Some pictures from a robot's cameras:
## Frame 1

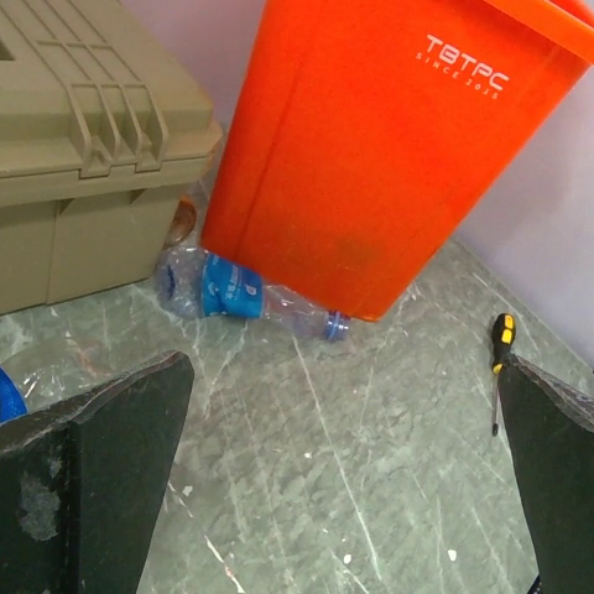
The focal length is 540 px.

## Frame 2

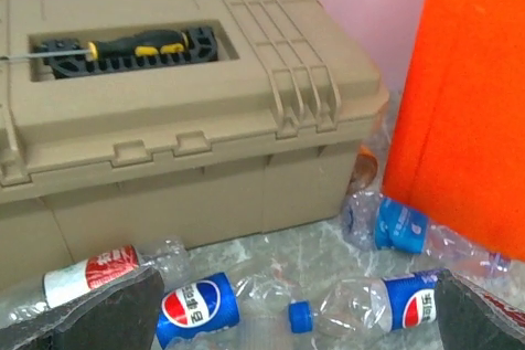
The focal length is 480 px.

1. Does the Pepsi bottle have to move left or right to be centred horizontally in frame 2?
left
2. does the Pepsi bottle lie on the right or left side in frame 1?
left
